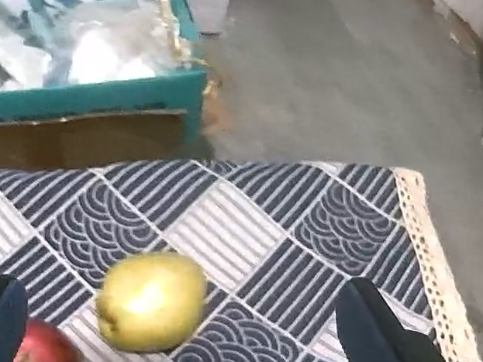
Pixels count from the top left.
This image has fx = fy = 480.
Input: Is the strip of image to the left of the teal crate at pixel 64,101 narrower than the strip to its right?
Output: Yes.
Input: Does the yellow-green apple appear somewhere other than right of the photo's centre?
Output: Yes.
Input: If you covered the half of the photo that doesn't show the yellow-green apple, which half would stay visible, right or left?
Output: Left.
